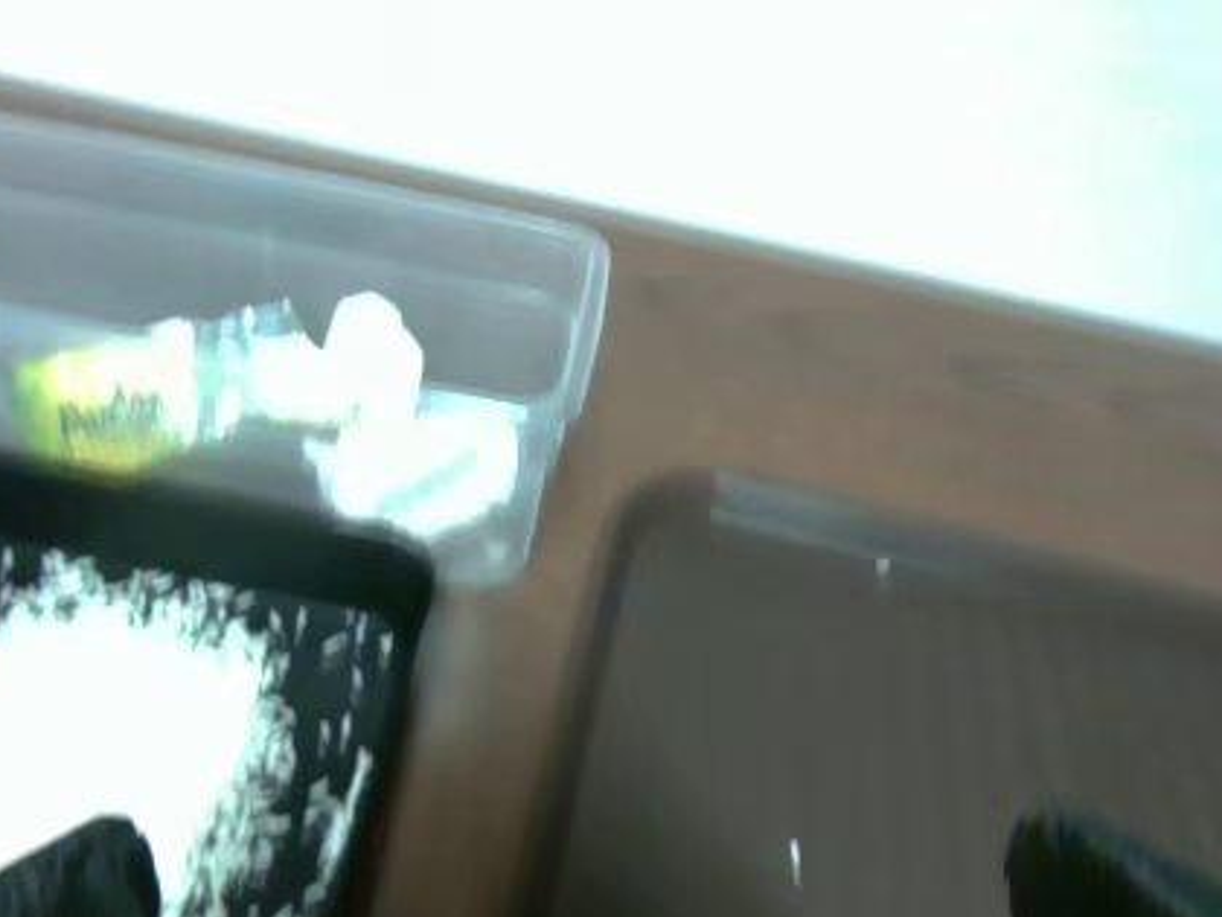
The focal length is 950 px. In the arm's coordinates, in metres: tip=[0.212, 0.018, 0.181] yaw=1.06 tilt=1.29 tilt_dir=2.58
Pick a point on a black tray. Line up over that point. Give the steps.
Black tray: pixel (370, 569)
Where the gripper would land: below the image
Error right in the image ≈ -0.048 m
Error up in the image ≈ 0.200 m
Image right, in the arm's axes = (cos(yaw), sin(yaw)) = (cos(1.06), sin(1.06)) = (0.489, 0.872)
Image up, in the arm's axes = (-sin(yaw), cos(yaw)) = (-0.872, 0.489)
Move = error right × image right + error up × image up = -0.048 × (0.489, 0.872) + 0.200 × (-0.872, 0.489) = (-0.198, 0.056) m
Target = tip + move = (0.212, 0.018) + (-0.198, 0.056) = (0.014, 0.074) m
Distance to move = √((-0.198)² + 0.056²) = 0.206 m
Lined up to begin with (within 0.02 m)? 0.206 ≥ 0.02, so no
